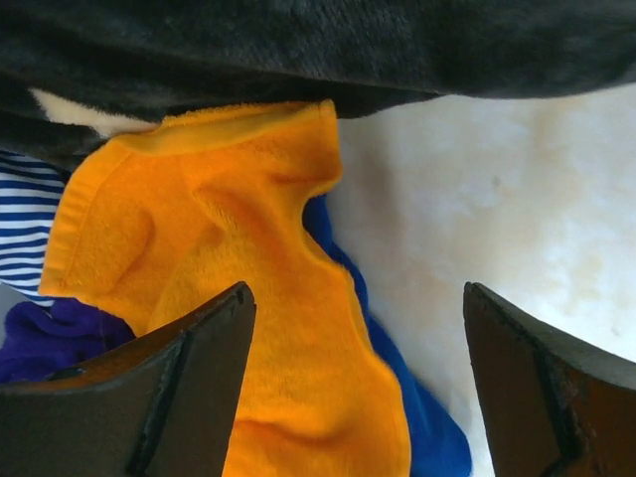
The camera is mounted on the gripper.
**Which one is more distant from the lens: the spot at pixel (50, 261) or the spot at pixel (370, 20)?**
The spot at pixel (50, 261).

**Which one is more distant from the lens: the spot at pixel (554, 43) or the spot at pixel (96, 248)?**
The spot at pixel (96, 248).

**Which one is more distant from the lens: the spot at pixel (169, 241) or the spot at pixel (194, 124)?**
The spot at pixel (169, 241).

